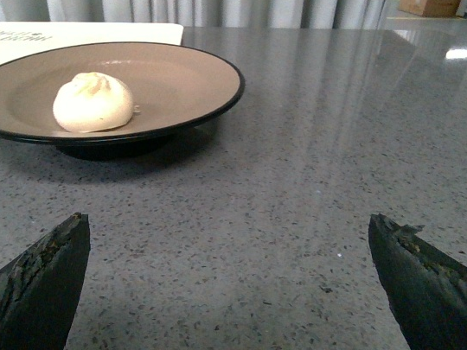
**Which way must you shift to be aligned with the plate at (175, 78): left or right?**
Left.

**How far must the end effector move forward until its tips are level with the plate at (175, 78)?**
About 0.248 m.

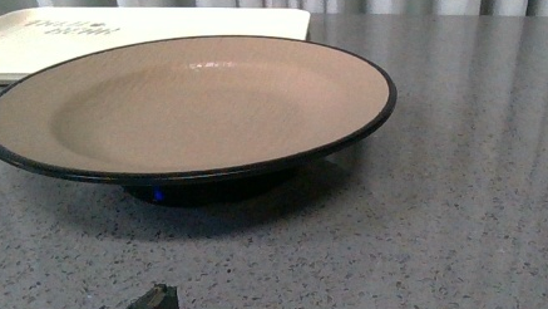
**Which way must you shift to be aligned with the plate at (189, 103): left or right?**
Left.

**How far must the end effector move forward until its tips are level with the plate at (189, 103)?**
About 0.249 m.

